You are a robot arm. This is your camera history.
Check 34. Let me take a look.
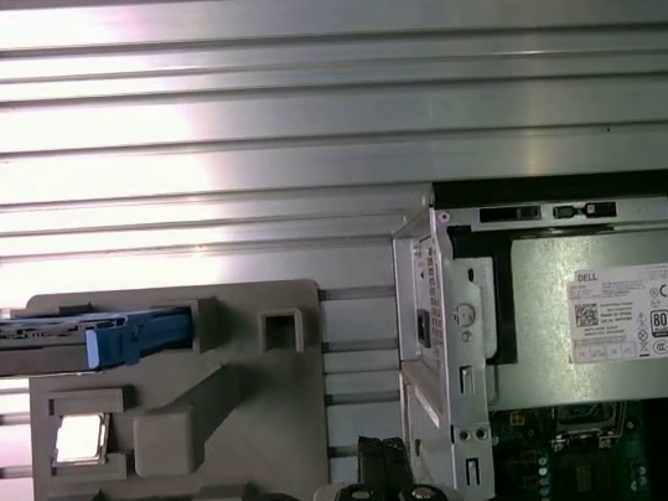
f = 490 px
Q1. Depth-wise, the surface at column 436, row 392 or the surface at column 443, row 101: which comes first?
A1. the surface at column 436, row 392

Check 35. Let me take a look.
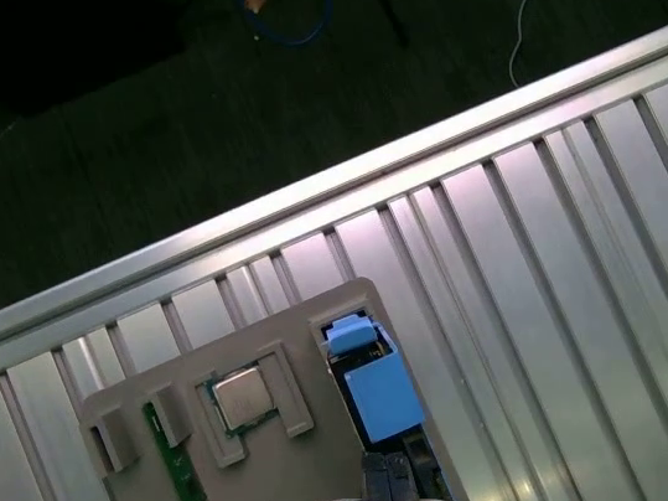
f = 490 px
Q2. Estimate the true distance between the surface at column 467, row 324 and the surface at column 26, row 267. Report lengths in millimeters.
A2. 1141 millimeters

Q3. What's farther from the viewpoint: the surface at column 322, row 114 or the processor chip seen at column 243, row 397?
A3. the surface at column 322, row 114

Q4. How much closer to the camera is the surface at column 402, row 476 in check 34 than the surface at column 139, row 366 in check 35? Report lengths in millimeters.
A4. 199 millimeters

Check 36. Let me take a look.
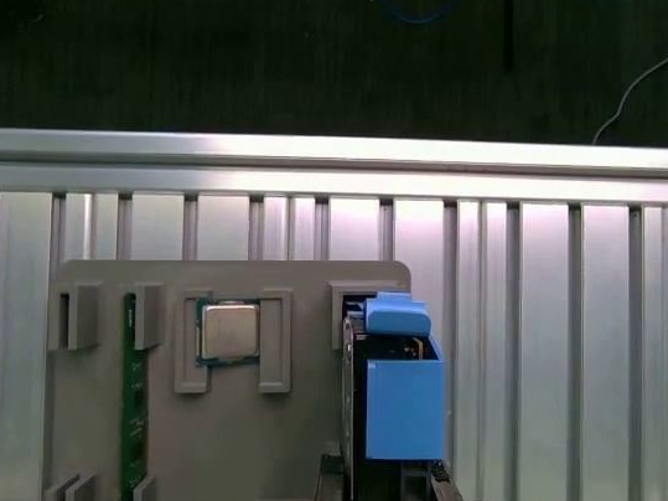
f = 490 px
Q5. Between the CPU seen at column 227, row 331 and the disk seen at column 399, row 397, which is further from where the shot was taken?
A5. the CPU

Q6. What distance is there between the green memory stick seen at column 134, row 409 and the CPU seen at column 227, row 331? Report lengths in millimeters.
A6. 66 millimeters

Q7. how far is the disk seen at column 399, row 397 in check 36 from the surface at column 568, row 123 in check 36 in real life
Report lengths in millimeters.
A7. 1186 millimeters

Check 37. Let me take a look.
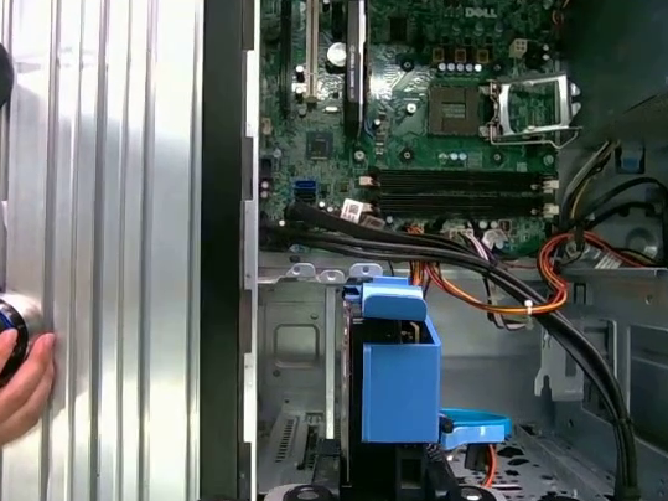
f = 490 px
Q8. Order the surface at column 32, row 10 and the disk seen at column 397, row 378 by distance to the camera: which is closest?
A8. the disk seen at column 397, row 378

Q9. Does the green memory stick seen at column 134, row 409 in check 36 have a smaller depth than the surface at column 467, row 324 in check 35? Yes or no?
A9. yes

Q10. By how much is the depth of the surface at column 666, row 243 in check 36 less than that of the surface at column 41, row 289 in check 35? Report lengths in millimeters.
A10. 835 millimeters

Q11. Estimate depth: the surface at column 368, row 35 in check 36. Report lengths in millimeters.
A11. 1138 millimeters

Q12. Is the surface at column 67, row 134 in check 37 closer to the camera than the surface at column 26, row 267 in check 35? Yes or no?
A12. yes

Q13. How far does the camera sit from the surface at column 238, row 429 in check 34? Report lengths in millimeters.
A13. 362 millimeters

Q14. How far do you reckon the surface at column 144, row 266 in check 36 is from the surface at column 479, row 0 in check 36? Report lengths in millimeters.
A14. 1141 millimeters

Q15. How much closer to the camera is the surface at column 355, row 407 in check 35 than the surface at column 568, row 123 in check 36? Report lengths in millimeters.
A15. 961 millimeters

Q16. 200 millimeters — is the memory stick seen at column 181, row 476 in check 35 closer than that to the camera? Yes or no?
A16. no

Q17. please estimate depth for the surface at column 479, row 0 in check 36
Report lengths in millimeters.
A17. 1152 millimeters

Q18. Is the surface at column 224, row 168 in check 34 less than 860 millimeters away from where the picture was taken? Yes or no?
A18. yes

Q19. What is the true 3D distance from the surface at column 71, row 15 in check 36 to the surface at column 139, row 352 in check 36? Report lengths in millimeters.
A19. 1140 millimeters

